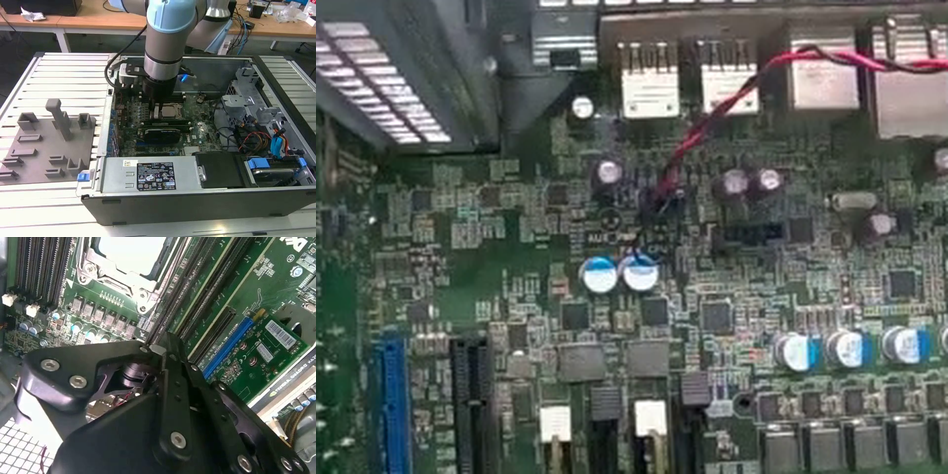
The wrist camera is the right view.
am i right that the spot at (401, 25) is further from camera than the spot at (737, 80)
Answer: No
Checking: how far is the spot at (401, 25) from the spot at (865, 438)? Reply in plain English.
Answer: Around 14.2 cm.
Estimate depth: the spot at (587, 235). Reply in plain English.
Answer: About 19.3 cm.
Looking at this photo, what's the depth of the spot at (865, 438)? Reply in plain English.
Answer: 18.9 cm or so.
Where along the depth axis is the spot at (444, 465), counting from the camera? Reply in plain English.
Answer: Roughly 18.7 cm from the viewpoint.
Now find how far the spot at (585, 66) is from the spot at (444, 465). Reply in plain English.
Answer: Roughly 9.6 cm in a straight line.
Estimate how far from the lens the spot at (937, 196) is. Reply in plain English.
Answer: Somewhere near 20.1 cm.
